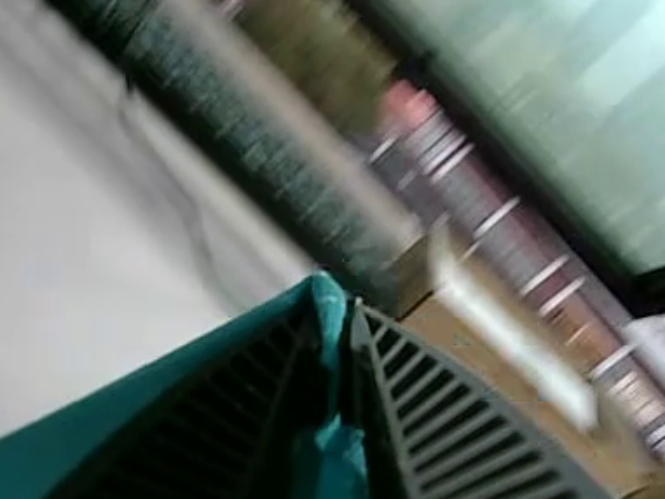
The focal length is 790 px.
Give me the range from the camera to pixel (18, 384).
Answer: 510 millimetres
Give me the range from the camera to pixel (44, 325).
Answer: 514 millimetres
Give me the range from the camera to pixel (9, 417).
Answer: 514 millimetres
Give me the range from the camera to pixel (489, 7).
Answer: 720 millimetres
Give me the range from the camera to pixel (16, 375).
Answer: 509 millimetres
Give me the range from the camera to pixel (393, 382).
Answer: 109 millimetres
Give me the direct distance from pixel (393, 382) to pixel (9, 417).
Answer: 465 millimetres
